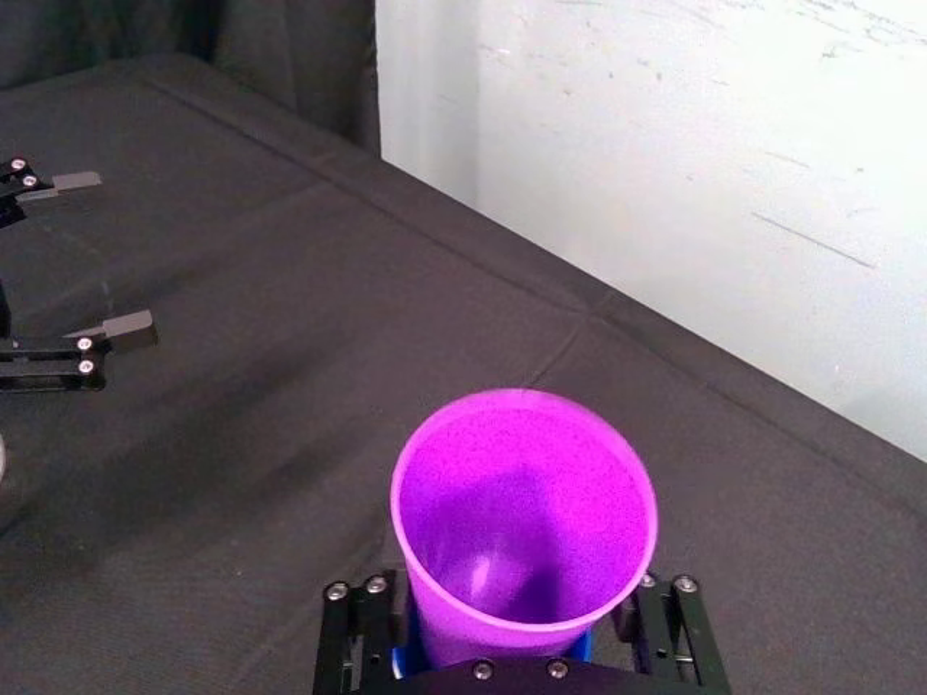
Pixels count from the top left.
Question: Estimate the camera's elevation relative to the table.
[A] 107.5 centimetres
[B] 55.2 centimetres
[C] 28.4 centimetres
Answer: C

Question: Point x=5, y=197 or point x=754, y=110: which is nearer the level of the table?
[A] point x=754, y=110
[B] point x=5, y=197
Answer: A

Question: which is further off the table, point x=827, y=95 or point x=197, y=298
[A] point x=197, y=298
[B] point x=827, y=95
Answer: B

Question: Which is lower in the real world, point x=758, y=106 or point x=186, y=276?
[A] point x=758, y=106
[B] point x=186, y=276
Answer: B

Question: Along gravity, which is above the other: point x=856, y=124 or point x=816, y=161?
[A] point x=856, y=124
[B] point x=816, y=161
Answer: A

